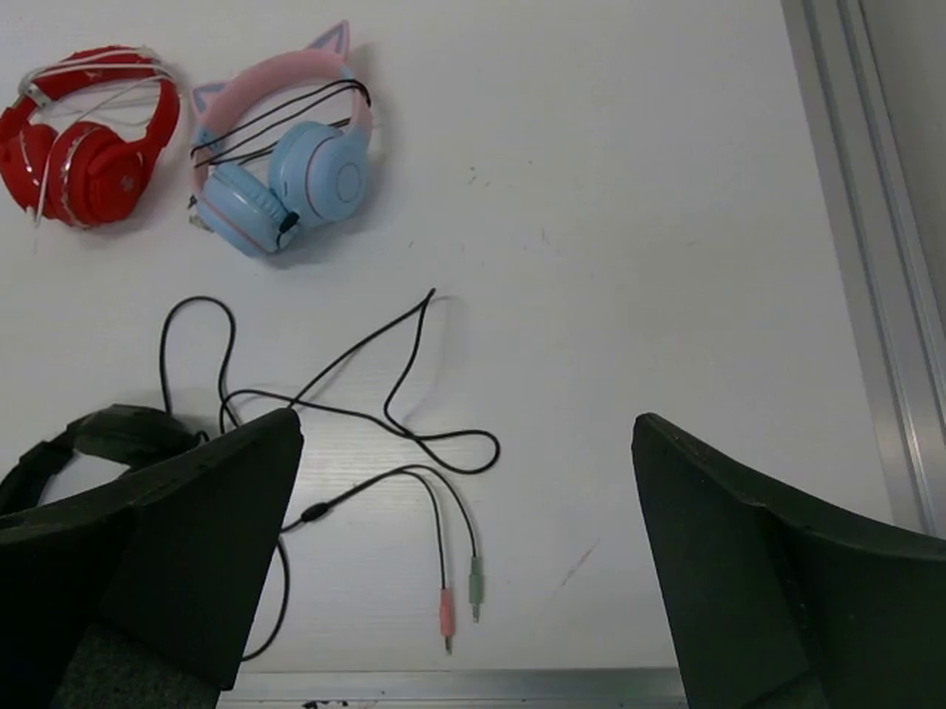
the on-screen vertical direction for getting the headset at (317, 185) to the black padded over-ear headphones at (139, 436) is down
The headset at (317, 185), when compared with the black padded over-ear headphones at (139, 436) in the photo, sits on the right.
